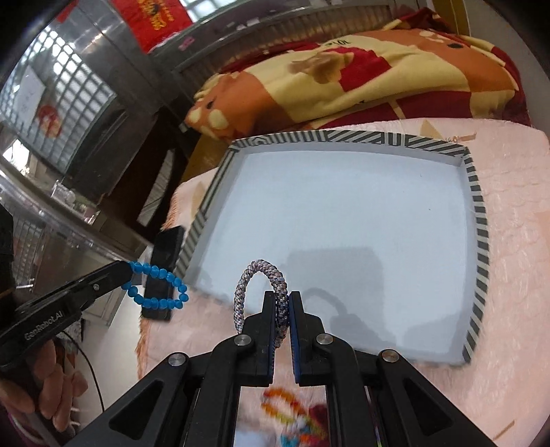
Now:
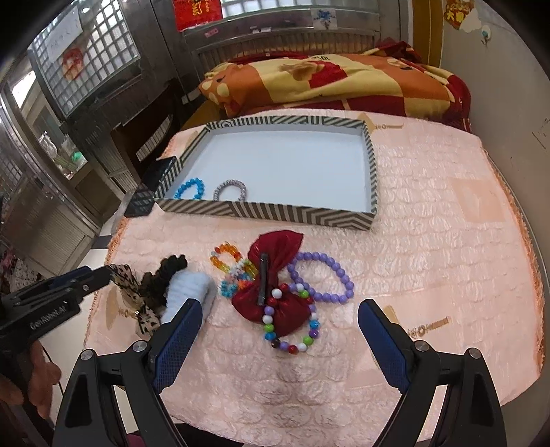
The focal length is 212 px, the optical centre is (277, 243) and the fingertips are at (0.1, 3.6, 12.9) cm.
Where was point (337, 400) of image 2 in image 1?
out of view
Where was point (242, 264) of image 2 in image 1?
[304, 421]
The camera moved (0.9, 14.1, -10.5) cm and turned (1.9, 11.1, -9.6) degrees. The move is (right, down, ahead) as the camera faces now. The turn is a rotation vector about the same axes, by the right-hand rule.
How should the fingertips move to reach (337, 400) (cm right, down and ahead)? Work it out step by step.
Same point in image 1: out of view, so can't triangulate
Depth by eye ≈ 16.1 cm
Right of the camera ≈ 6.0 cm
Down from the camera ≈ 15.4 cm
Offset = (right, down, depth) - fingertips = (6.0, 15.4, 16.1) - (0.1, 3.6, 12.9) = (5.9, 11.8, 3.2) cm
Is that point where the fingertips would close? no
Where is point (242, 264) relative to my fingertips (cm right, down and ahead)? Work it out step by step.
Same point in image 1: (304, 421)
Lens distortion: too large to triangulate
Depth by eye ≈ 23.6 cm
Right of the camera = (x - centre x) * depth / focal length = (242 - 277) * 23.6 / 212 = -3.9 cm
Down from the camera = (y - centre y) * depth / focal length = (264 - 243) * 23.6 / 212 = 2.3 cm
Offset = (right, down, depth) - fingertips = (-3.9, 2.3, 23.6) - (0.1, 3.6, 12.9) = (-4.0, -1.3, 10.7) cm
Is that point where the fingertips would close? no
